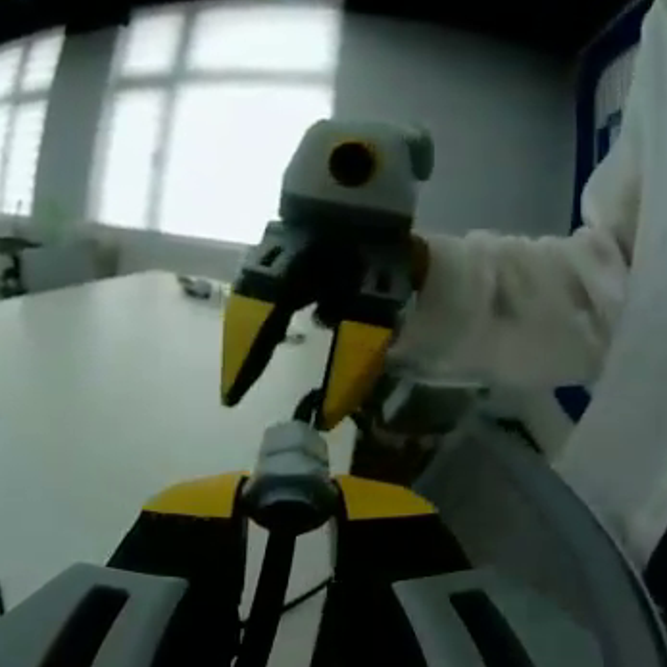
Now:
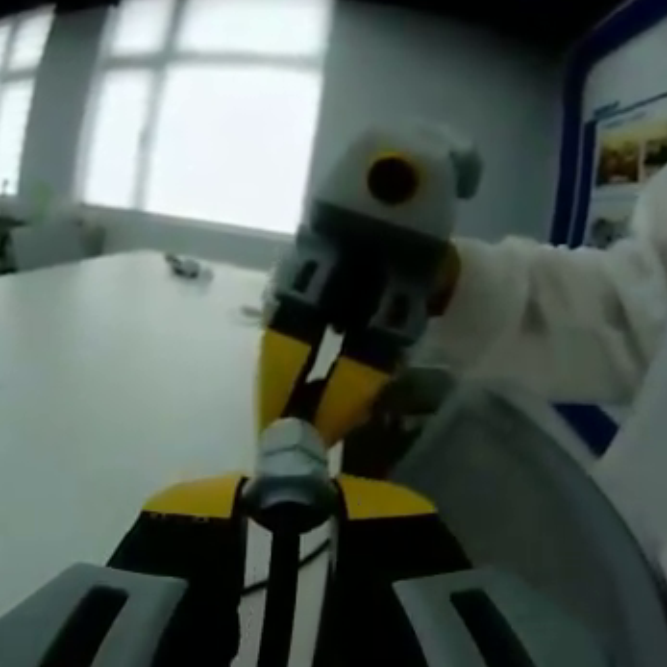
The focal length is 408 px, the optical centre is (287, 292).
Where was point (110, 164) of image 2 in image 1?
[123, 184]
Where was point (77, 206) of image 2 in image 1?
[91, 227]
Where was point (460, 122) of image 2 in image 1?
[473, 133]
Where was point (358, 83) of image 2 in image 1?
[369, 98]
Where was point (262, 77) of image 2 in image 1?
[273, 95]
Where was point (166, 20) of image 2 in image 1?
[176, 39]
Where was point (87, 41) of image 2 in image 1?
[98, 62]
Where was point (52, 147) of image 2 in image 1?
[66, 167]
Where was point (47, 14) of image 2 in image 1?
[57, 35]
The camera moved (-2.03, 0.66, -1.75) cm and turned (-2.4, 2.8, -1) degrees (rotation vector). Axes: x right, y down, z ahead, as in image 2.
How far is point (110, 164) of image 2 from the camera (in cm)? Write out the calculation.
Same point in image 1: (123, 184)
Lens distortion: too large to triangulate
Estimated depth: about 261.6 cm
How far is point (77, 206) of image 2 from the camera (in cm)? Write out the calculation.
Same point in image 1: (91, 227)
Lens distortion: too large to triangulate
Estimated depth: about 268.5 cm
